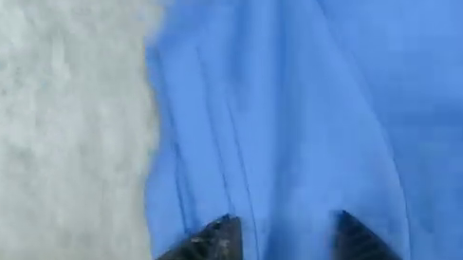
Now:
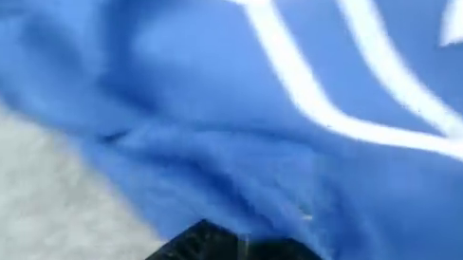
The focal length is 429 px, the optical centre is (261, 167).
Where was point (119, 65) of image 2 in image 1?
out of view
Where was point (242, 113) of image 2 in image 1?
out of view
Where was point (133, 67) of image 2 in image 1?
out of view
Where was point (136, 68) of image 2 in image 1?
out of view
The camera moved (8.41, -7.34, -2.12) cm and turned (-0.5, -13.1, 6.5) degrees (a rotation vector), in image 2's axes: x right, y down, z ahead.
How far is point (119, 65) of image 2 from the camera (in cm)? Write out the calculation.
Same point in image 1: out of view, so can't triangulate
Depth by eye: about 11.7 cm
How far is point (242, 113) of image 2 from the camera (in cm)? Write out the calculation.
Same point in image 1: out of view, so can't triangulate
Depth by eye: about 12.3 cm
